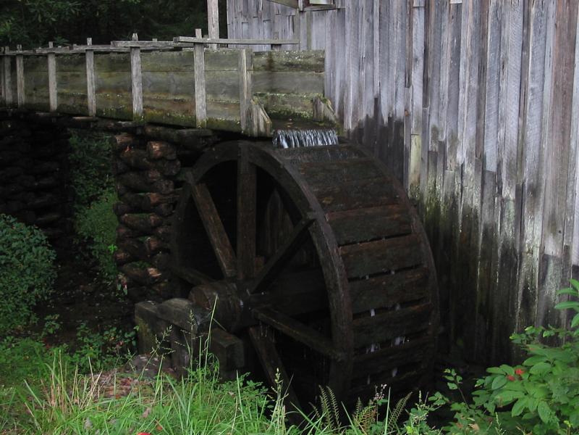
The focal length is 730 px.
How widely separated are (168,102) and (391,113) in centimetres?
235

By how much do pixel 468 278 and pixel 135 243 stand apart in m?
3.80

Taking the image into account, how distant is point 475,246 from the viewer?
5574 mm

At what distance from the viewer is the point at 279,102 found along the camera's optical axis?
6746 millimetres

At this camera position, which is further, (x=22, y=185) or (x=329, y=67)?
(x=22, y=185)

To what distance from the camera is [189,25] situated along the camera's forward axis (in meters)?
15.7

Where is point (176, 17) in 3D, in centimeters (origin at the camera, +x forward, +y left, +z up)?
(1606, 251, 442)

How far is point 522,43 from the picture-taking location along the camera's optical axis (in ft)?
16.4

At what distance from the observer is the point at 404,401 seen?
4082mm

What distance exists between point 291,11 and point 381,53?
1489 mm

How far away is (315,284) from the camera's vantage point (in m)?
6.78

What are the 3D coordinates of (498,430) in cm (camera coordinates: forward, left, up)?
(364, -105, -107)

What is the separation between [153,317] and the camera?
264 inches

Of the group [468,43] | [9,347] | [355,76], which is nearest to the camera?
[468,43]

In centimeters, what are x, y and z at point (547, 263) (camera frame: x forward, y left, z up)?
(498, -177, -32)

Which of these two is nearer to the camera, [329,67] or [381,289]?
[381,289]

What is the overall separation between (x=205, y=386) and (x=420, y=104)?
2800 millimetres

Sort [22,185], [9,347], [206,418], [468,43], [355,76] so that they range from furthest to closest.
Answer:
[22,185], [9,347], [355,76], [468,43], [206,418]

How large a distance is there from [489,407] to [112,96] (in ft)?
19.0

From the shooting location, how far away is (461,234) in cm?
571

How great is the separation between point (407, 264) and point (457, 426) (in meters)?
1.80

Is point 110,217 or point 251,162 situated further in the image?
point 110,217

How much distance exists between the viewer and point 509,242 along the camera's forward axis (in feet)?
17.3
